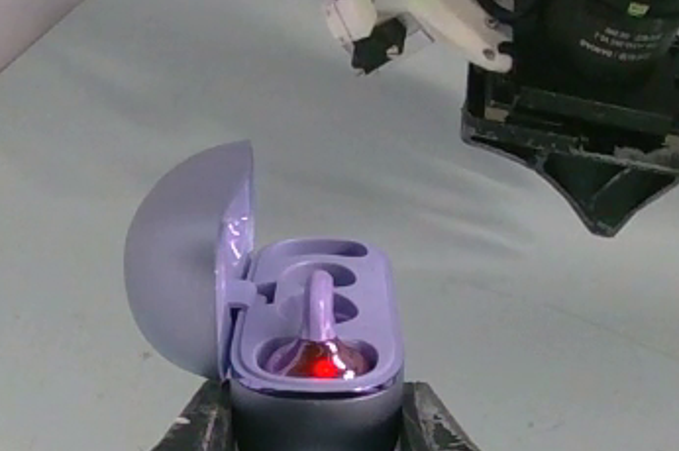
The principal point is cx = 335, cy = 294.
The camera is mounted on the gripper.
Using the camera axes x right, y down, z forward, what are the x, y, z coordinates of the lid in inches?
-0.9, -0.3, 4.9
